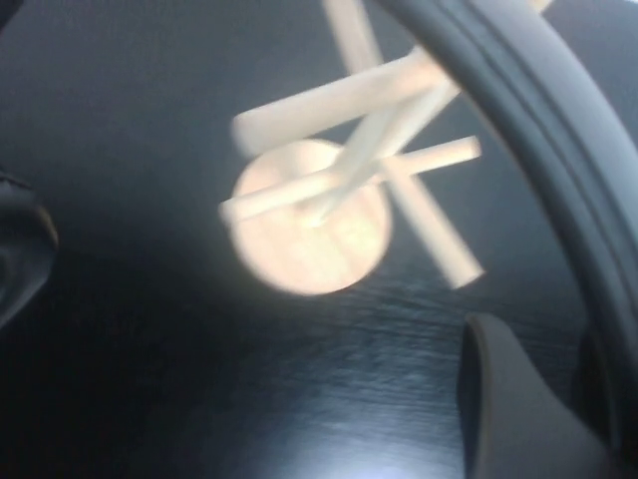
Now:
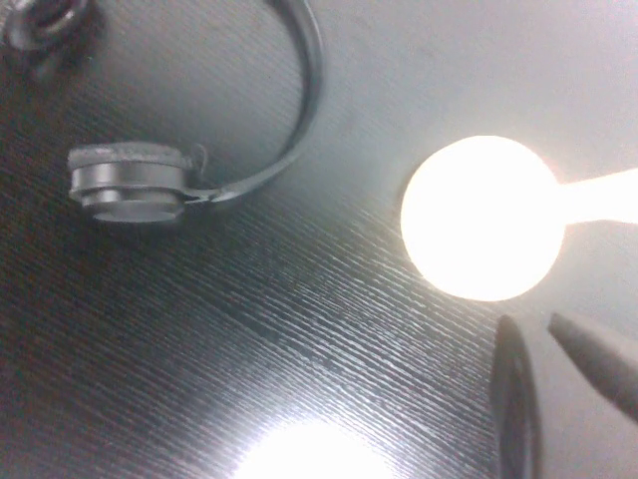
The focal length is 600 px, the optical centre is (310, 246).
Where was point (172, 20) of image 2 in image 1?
out of view
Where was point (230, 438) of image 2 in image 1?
out of view
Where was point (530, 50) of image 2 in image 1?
[339, 48]
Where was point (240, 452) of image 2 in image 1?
out of view
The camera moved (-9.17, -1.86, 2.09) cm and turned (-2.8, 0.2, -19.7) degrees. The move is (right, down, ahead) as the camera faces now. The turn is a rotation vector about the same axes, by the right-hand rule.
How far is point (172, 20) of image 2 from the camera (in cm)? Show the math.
Match in image 1: out of view, so can't triangulate
Estimated depth: about 41.2 cm
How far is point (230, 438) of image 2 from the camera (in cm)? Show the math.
Match in image 1: out of view, so can't triangulate
Estimated depth: about 39.9 cm
